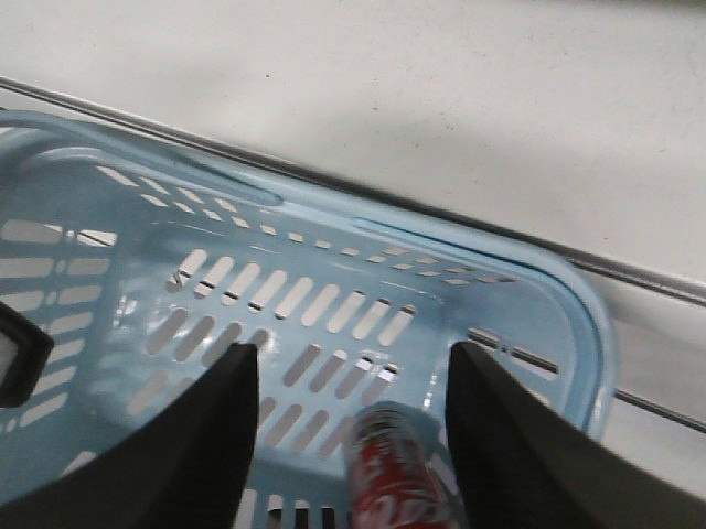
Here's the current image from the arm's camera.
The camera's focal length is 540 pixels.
If a sideways scanning beam hits the slim red Coca-Cola can at (398, 495) after the basket handle at (130, 151), is it travelling toward the right or left?
A. right
B. left
A.

Which way should I push the slim red Coca-Cola can at (398, 495) to get it farther from the basket handle at (130, 151): right or left, from the camera's view?
A. left
B. right
B.

Moving at the same steady speed straight from the camera, which could the gripper reach last, the slim red Coca-Cola can at (398, 495) or the basket handle at (130, 151)?
A. the basket handle
B. the slim red Coca-Cola can
B.

